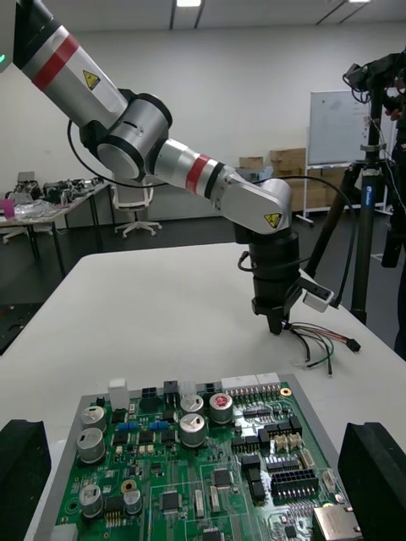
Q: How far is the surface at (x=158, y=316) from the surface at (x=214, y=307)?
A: Approx. 130 millimeters.
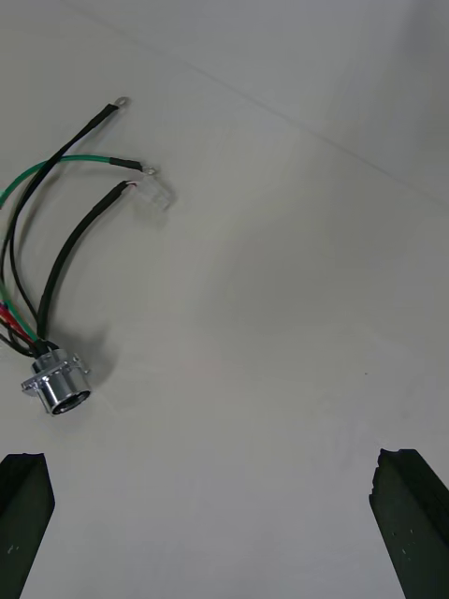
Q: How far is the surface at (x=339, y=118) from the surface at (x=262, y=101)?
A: Approx. 46 millimeters.
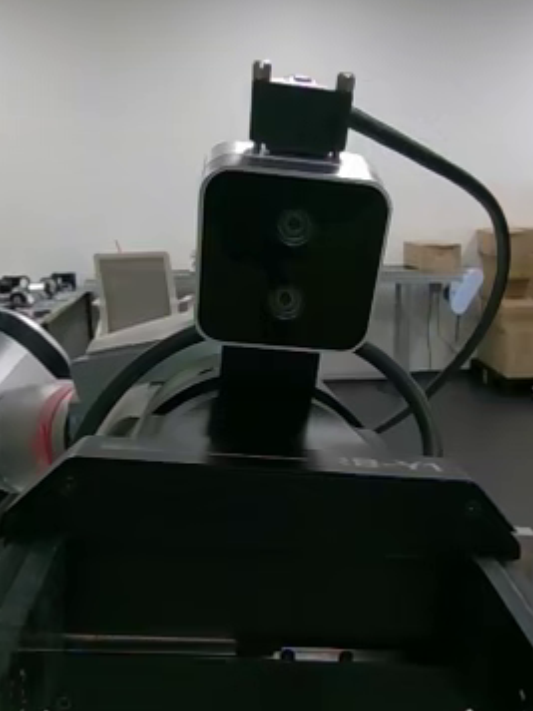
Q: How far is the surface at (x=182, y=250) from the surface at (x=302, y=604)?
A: Approx. 4650 millimeters.
